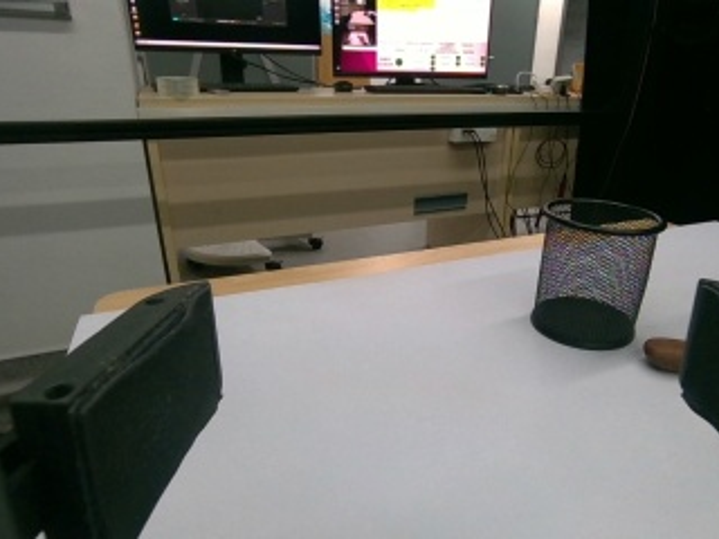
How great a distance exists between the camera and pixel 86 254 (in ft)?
4.45

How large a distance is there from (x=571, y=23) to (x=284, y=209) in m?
4.47

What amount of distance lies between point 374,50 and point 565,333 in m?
1.62

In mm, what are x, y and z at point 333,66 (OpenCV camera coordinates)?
(-89, -722, 1731)

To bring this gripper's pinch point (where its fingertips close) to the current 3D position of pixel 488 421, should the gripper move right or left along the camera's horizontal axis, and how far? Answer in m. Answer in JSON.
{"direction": "right", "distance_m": 0.059}

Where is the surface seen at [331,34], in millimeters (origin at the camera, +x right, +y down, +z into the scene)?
(-95, -818, 1696)

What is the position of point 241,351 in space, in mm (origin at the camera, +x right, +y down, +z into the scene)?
(-86, 61, 366)

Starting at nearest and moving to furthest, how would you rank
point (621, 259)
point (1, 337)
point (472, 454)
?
point (472, 454) < point (621, 259) < point (1, 337)

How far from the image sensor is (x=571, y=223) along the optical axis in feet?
1.10

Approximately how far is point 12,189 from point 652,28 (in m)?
1.75

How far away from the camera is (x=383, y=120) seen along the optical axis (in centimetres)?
120.2

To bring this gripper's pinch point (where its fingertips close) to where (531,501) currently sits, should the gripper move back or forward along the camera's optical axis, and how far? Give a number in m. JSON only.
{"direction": "forward", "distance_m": 0.119}

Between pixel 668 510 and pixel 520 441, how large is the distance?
7.7cm

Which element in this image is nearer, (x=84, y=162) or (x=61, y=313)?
(x=84, y=162)

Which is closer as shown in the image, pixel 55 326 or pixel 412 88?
pixel 55 326

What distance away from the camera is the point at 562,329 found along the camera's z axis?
366mm

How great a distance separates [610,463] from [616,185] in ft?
4.72

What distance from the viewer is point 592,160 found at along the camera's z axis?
1.51 m

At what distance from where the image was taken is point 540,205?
1.85 metres

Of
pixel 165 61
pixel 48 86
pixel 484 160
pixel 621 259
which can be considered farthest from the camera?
pixel 165 61

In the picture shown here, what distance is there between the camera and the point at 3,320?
4.429 feet

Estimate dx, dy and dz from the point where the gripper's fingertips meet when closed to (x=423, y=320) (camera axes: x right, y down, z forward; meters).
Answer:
(0.036, 0.036, 0.298)

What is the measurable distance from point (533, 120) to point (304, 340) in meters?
1.21

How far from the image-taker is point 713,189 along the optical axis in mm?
1415

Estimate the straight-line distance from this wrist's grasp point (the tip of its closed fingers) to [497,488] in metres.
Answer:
0.17

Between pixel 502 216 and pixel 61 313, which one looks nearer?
pixel 61 313

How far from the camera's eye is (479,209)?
1776mm
